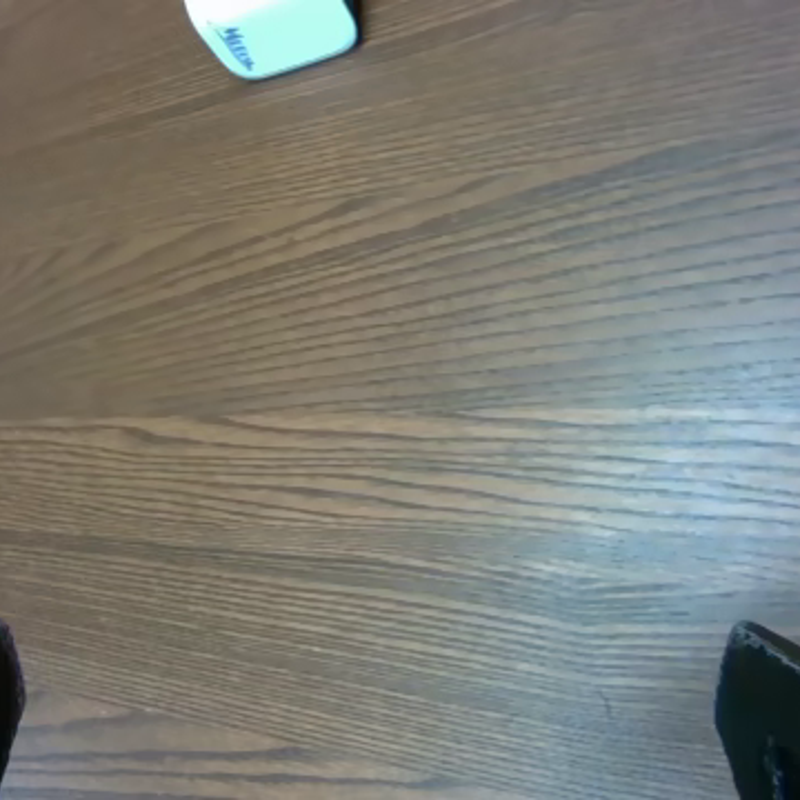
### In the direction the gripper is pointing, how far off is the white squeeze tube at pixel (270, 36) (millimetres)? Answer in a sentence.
The forward distance from the fingertips along the tool axis to the white squeeze tube at pixel (270, 36) is 385 millimetres.

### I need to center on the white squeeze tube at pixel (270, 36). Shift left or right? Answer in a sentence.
In the photo, the white squeeze tube at pixel (270, 36) is found to the left of the gripper.

